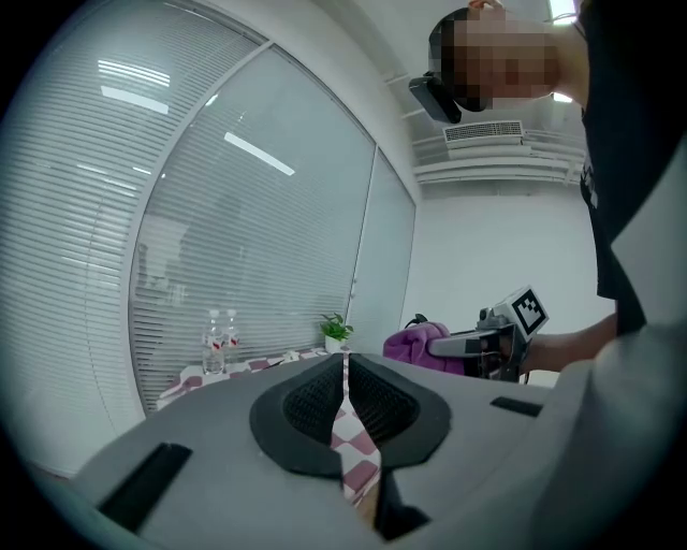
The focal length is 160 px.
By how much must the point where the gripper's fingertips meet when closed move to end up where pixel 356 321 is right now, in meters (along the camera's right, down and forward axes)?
(0.075, 0.307, 1.062)

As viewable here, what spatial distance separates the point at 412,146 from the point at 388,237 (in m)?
1.648

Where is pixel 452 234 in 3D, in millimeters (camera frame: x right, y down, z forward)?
(1328, -480, 1778)

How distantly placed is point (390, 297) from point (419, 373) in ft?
5.155

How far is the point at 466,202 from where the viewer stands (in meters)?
1.765

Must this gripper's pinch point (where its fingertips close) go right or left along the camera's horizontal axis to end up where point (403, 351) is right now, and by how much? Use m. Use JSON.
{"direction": "right", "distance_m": 0.081}

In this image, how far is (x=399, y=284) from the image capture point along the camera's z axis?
1.753m

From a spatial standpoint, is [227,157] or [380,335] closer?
[227,157]

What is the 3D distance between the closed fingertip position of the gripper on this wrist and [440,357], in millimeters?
169

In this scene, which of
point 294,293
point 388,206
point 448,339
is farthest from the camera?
point 388,206

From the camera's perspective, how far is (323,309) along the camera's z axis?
931mm

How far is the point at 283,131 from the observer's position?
60.7cm

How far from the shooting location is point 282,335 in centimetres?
73.4

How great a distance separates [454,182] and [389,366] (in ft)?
9.067

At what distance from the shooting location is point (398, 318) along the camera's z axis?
1817 millimetres

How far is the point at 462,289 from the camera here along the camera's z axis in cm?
159.2

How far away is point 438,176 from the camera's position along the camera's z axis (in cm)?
177.3

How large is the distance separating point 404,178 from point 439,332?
6.355ft

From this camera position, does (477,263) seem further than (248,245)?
Yes

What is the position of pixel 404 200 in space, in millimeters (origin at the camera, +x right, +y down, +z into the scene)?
(674, -843, 1720)

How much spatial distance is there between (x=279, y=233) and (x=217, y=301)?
381 mm

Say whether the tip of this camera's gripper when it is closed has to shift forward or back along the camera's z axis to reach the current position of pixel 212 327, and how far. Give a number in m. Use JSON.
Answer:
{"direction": "forward", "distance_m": 0.302}

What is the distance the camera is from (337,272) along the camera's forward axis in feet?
3.262

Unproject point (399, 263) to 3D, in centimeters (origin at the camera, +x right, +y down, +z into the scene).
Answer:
(58.4, -10.3, 169.5)

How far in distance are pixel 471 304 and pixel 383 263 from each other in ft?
3.719

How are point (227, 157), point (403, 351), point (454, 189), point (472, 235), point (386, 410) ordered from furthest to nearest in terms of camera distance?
point (454, 189)
point (472, 235)
point (227, 157)
point (403, 351)
point (386, 410)

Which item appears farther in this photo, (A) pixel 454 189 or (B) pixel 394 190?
(A) pixel 454 189
